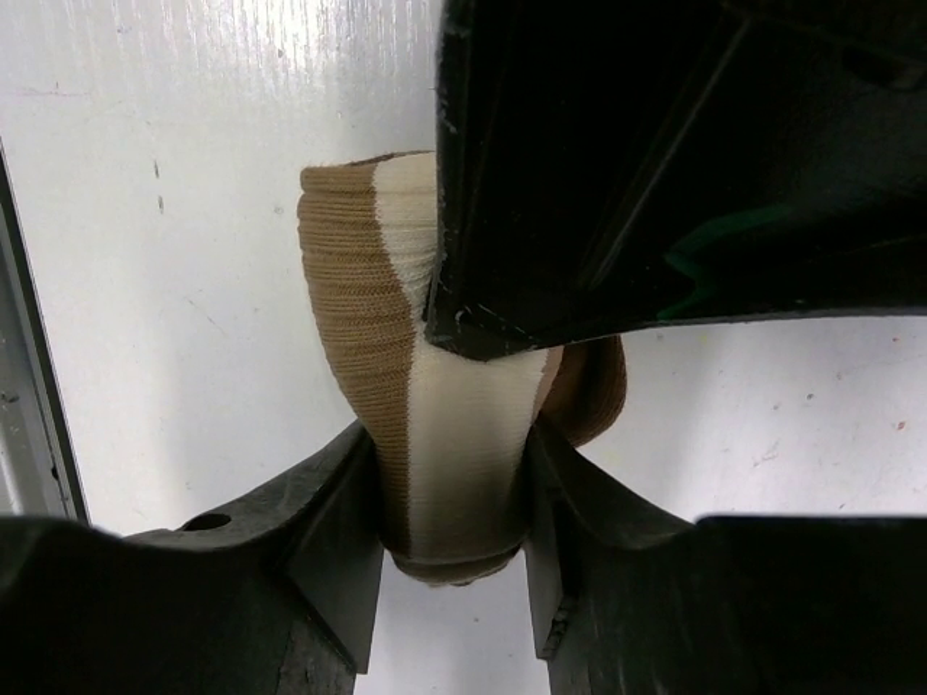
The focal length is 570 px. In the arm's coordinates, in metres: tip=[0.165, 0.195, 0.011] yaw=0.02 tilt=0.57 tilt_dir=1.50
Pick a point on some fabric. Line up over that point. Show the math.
Fabric: at (449, 419)
Where the gripper would land: (455, 415)
Error right in the image ≈ -0.002 m
Error up in the image ≈ 0.017 m
Image right, in the arm's axes = (cos(yaw), sin(yaw)) = (cos(0.02), sin(0.02)) = (1.000, 0.020)
Image up, in the arm's axes = (-sin(yaw), cos(yaw)) = (-0.020, 1.000)
Move = error right · image right + error up · image up = -0.002 · (1.000, 0.020) + 0.017 · (-0.020, 1.000) = (-0.002, 0.017) m
Target = tip + move = (0.165, 0.195) + (-0.002, 0.017) = (0.163, 0.212) m
Distance to move = √((-0.002)² + 0.017²) = 0.017 m
Already lined up (within 0.02 m)? 0.017 < 0.02, so yes
